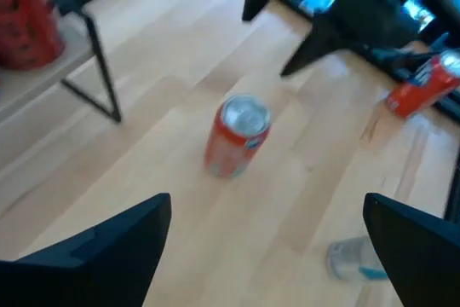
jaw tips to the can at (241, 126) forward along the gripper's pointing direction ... 19.4 centimetres
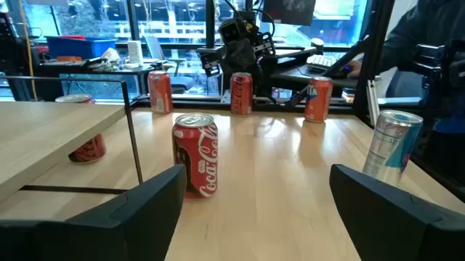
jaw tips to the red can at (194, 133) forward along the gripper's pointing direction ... 19.6 centimetres
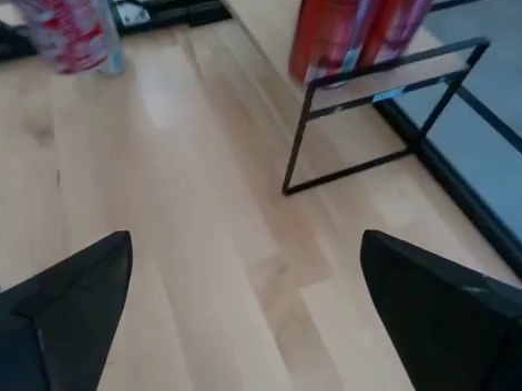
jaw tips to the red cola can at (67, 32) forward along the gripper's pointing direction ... 26.7 centimetres
